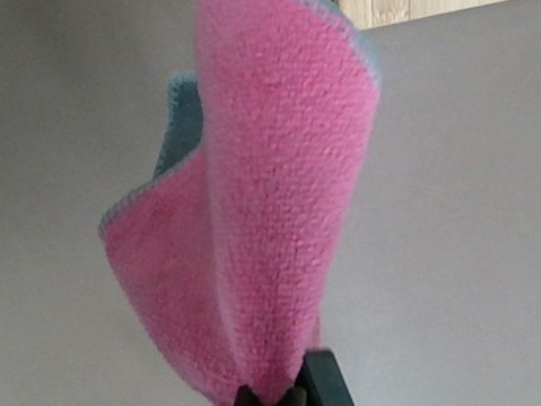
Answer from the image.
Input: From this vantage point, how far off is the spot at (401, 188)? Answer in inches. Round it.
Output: About 19 inches
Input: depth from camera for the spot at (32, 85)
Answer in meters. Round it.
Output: About 0.36 meters
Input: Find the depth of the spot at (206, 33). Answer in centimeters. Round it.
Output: About 13 centimeters
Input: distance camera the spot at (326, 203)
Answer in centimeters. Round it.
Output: About 14 centimeters
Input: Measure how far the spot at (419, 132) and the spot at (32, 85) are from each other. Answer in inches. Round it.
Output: About 10 inches
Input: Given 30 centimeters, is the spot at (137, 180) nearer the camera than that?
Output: No
